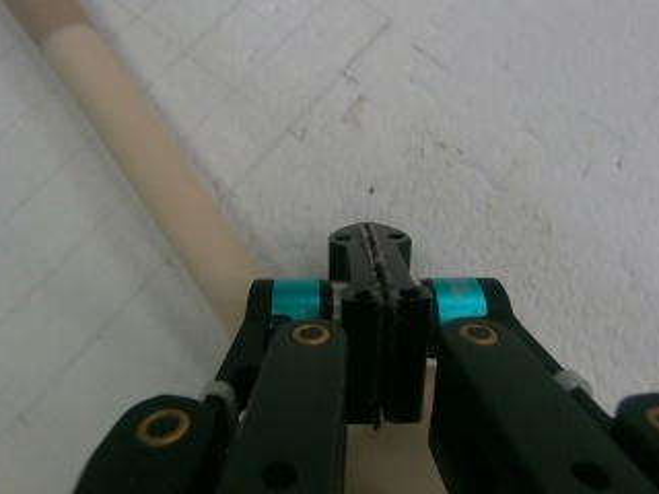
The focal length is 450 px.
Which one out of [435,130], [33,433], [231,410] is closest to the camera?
[231,410]

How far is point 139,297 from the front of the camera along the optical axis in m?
0.108

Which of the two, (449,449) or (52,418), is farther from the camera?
(52,418)

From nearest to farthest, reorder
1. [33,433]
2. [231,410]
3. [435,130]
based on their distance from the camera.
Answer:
[231,410] < [33,433] < [435,130]

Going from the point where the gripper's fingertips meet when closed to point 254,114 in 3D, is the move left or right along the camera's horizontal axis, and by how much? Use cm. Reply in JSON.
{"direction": "left", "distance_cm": 2.7}

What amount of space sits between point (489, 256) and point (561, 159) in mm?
36

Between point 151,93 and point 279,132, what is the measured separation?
0.038m

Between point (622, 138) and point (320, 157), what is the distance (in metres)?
0.085

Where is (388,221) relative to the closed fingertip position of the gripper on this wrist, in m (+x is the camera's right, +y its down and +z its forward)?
(0.009, -0.013, 0.004)

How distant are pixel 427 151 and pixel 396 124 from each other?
0.011m

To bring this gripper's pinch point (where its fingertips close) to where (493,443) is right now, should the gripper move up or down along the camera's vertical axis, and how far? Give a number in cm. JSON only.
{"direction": "down", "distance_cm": 1.6}

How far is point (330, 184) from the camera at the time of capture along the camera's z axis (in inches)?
4.67

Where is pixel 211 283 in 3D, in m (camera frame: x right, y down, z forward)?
(-0.028, 0.009, 0.107)

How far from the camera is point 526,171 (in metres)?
0.122

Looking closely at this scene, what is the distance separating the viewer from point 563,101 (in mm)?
129

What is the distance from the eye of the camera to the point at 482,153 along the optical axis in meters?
0.123

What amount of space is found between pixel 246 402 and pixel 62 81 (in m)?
0.107

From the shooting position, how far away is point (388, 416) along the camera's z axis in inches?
2.95

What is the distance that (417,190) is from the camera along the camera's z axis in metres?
0.119

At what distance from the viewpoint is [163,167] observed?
4.45 inches

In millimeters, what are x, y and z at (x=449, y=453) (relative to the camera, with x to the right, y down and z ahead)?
(18, 31, 67)

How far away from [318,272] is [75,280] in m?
0.060

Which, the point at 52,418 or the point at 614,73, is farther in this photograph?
the point at 614,73

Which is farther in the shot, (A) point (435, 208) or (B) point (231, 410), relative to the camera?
(A) point (435, 208)

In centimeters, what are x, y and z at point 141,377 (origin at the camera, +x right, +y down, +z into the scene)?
(-4.4, 3.1, 10.3)

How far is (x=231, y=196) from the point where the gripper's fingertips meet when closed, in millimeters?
37

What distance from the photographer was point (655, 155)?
125 mm
